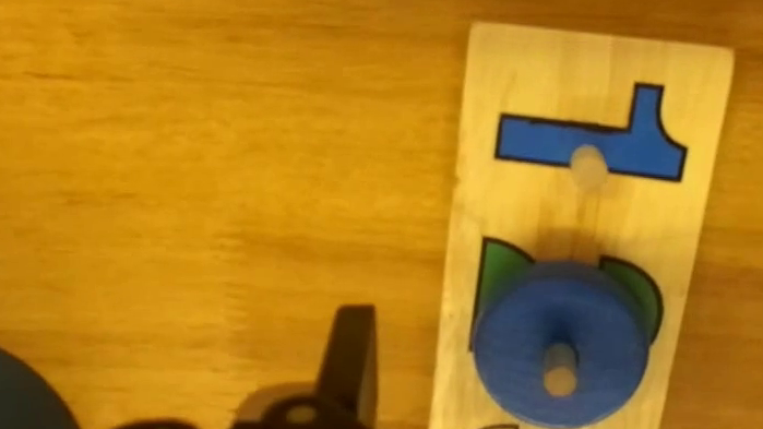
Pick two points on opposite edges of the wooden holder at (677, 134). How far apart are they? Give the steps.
Physical size ≈ 5.6 cm
Edge pixels: (446, 258), (689, 285)
Size in pixels = √((689 - 446)² + (285 - 258)²) = 244 px
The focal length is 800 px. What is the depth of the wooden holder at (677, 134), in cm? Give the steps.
Depth = focal length × physical size / size in pixels = 800 × 5.6 / 244 = 18.4 cm
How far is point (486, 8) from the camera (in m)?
0.171
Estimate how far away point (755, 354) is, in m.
0.189
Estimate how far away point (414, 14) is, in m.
0.173
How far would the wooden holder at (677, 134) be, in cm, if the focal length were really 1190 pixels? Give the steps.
Depth = focal length × physical size / size in pixels = 1190 × 5.6 / 244 = 27.3 cm
